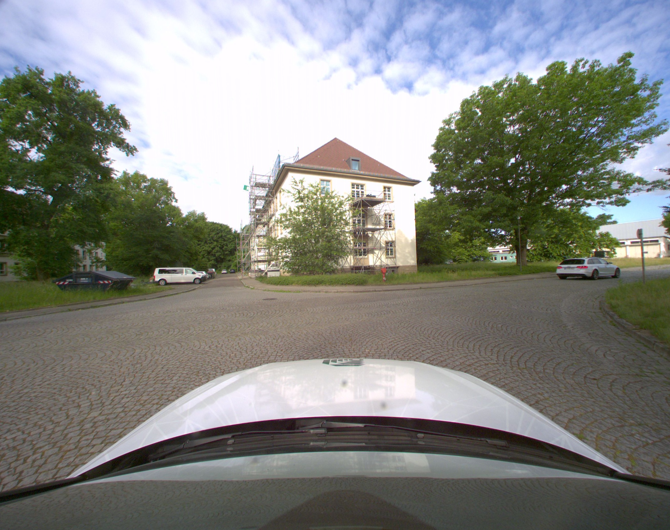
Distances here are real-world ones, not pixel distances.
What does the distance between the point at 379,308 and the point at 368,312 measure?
2.33ft

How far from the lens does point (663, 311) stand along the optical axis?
222 inches

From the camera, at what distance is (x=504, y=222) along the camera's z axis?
19888 mm

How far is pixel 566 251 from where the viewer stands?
139 ft

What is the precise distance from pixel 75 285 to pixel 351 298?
17141 mm

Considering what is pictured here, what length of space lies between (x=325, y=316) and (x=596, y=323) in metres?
6.70

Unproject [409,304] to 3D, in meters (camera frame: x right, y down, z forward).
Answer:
(2.49, 1.44, 8.95)

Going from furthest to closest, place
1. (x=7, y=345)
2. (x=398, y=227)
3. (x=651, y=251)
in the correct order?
(x=651, y=251) > (x=398, y=227) > (x=7, y=345)

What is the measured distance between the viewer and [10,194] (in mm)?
22399

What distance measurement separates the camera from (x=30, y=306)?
38.9ft

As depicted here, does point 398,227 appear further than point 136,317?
Yes

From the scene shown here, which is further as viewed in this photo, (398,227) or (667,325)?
(398,227)

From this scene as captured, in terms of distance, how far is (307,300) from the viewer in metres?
11.0

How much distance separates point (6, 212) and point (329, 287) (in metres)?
31.9

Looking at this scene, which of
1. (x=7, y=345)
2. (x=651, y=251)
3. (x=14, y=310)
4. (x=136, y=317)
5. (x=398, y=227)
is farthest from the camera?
(x=651, y=251)

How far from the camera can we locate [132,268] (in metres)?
42.9

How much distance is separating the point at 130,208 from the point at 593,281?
56.9 metres

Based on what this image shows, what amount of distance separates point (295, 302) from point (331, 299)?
1.54 m

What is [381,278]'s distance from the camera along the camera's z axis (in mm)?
18348

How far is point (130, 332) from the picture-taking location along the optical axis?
621cm

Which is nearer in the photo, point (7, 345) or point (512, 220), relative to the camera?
point (7, 345)

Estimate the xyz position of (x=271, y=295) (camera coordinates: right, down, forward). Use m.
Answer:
(-3.86, 1.76, 14.10)

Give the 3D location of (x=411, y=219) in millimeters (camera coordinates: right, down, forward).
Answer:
(9547, -5702, 33237)
